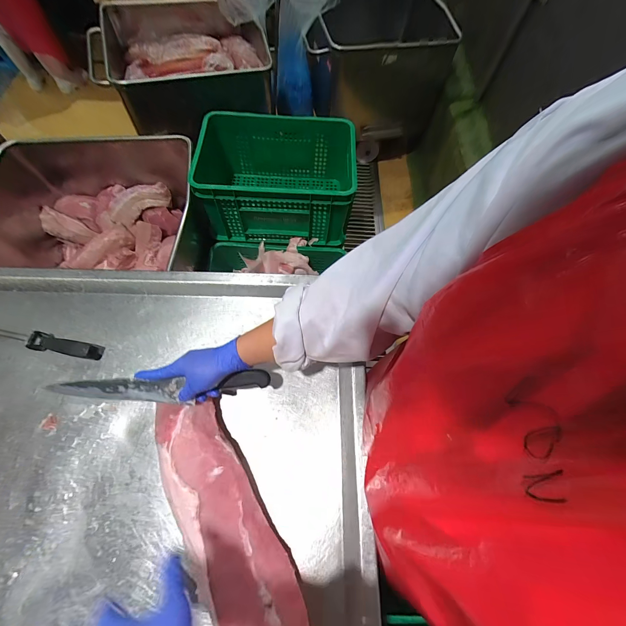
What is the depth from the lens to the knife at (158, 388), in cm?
49.4
